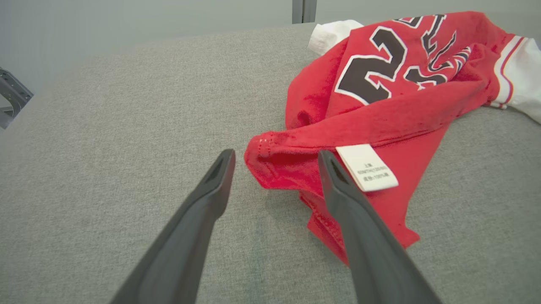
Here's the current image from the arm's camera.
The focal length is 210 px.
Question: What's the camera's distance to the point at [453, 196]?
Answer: roughly 16.5 cm

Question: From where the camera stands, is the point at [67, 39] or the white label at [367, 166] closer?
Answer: the white label at [367, 166]

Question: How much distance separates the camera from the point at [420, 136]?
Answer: roughly 16.6 cm

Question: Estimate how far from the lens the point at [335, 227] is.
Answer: roughly 12.2 cm

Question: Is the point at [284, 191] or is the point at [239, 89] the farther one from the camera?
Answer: the point at [239, 89]

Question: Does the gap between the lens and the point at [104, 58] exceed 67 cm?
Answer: no

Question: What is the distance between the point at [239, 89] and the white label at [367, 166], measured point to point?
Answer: roughly 17.9 cm

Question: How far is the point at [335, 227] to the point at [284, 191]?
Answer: roughly 5.9 cm

